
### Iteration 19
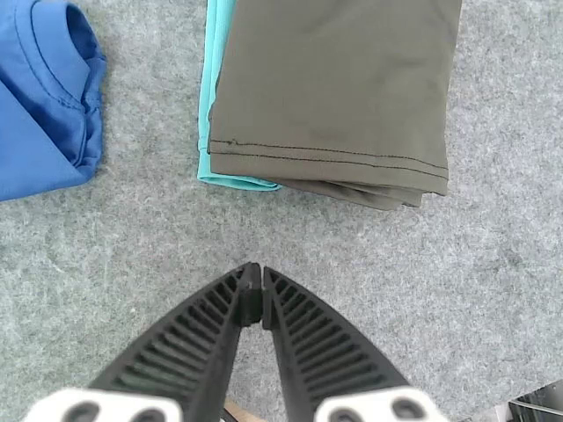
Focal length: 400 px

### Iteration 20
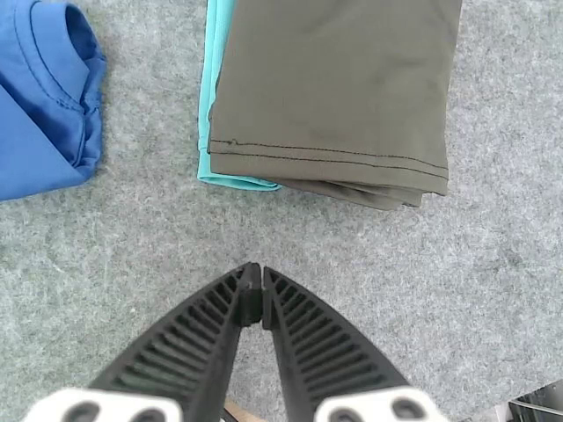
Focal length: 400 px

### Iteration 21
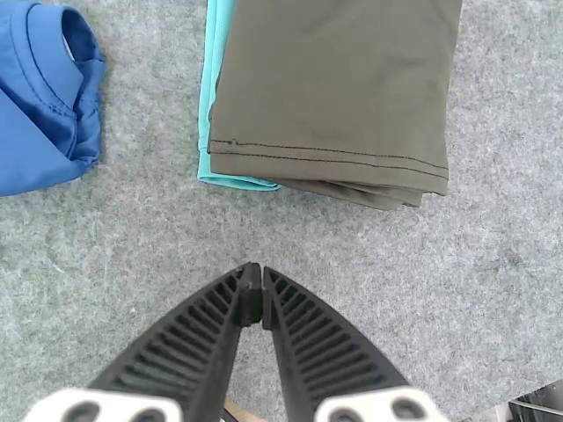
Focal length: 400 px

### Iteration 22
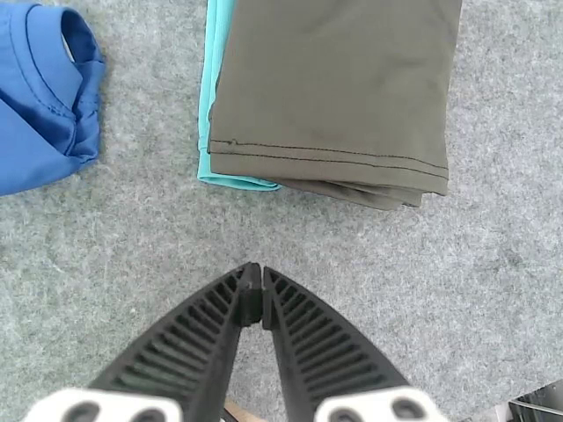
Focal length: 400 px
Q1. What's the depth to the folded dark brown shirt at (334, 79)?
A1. 24.0 centimetres

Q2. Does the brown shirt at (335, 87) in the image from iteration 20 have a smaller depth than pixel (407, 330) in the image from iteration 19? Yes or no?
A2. yes

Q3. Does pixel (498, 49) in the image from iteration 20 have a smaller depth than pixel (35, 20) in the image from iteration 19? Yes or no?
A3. no

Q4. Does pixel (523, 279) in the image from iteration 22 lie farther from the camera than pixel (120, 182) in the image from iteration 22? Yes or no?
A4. yes

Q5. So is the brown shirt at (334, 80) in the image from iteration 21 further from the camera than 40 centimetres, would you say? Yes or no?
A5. no

